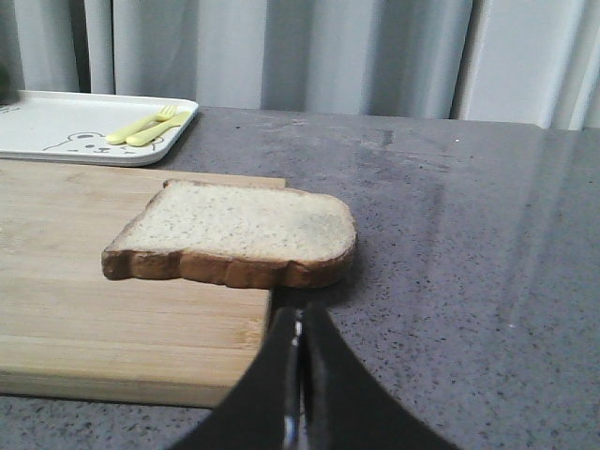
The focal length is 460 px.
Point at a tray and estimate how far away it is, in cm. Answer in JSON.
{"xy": [51, 126], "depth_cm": 55.1}
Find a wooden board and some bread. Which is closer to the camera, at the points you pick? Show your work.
Wooden board: pixel (84, 335), depth ≈ 21.2 cm
Bread: pixel (263, 238), depth ≈ 27.0 cm
Compare the depths: 21.2 < 27.0
Answer: wooden board
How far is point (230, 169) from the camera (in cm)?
46.9
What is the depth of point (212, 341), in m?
0.212
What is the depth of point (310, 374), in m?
0.085
